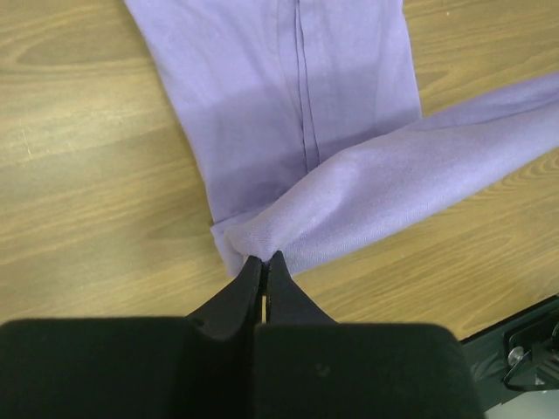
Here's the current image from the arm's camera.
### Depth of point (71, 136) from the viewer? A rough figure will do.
I'd say 248 mm.

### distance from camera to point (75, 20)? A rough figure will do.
Somewhere near 234 mm.

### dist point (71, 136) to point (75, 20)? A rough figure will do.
Looks like 80 mm.

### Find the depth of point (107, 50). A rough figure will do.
Roughly 244 mm.

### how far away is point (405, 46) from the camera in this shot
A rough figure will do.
That's 317 mm.

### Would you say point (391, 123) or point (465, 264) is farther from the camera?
That's point (465, 264).

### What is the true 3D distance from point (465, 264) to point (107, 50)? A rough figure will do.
They're about 422 mm apart.

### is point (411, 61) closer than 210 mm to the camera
No.

